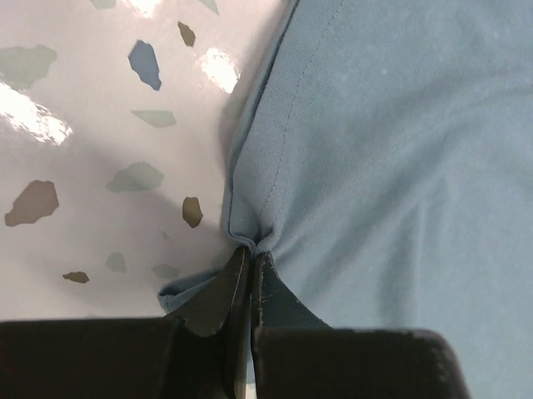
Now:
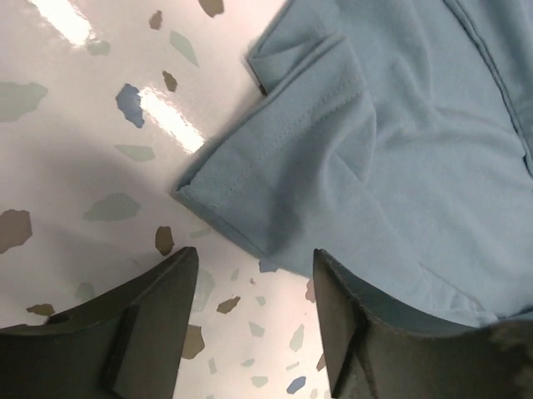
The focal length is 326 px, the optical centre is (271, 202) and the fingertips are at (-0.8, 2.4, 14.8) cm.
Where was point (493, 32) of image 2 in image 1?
out of view
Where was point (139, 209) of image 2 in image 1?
[163, 179]
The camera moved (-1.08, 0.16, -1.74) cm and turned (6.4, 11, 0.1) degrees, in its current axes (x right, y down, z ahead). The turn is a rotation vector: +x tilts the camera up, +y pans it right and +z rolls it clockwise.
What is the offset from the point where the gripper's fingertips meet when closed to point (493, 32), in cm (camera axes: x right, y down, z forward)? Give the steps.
Match in image 1: out of view, so can't triangulate
Depth by eye ≈ 21.6 cm
Right of the camera ≈ 14.9 cm
Down from the camera ≈ -11.5 cm
Offset = (right, down, depth) - fingertips = (14.9, -11.5, 21.6) - (-0.8, 2.4, 14.8) = (15.7, -13.9, 6.8) cm
Between the fingers? no
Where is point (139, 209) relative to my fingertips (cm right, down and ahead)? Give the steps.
Match in image 1: (163, 179)
Lens distortion: small
Without the rotation = (163, 179) rotated by (-6.4, -11, -0.1) degrees = (88, 215)
Shift in x = 88 - 139 = -51 px
Pixels from centre = 88 - 271 = -183 px
Depth = (focal length · move right - pixels from centre · move ahead) / shift = (326 · (-1.08) - (-183) · (-1.74)) / (-51) = (-352.08 - 318.42) / (-51) = -670.5 / (-51) = 13.1 cm
Right of the camera = (x - centre x) · depth / focal length = (139 - 271) · 13.1 / 326 = -5.3 cm
Down from the camera = (y - centre y) · depth / focal length = (209 - 202) · 13.1 / 326 = 0.3 cm
Offset = (right, down, depth) - fingertips = (-5.3, 0.3, 13.1) - (-0.8, 2.4, 14.8) = (-4.5, -2.1, -1.7) cm
Between the fingers? no
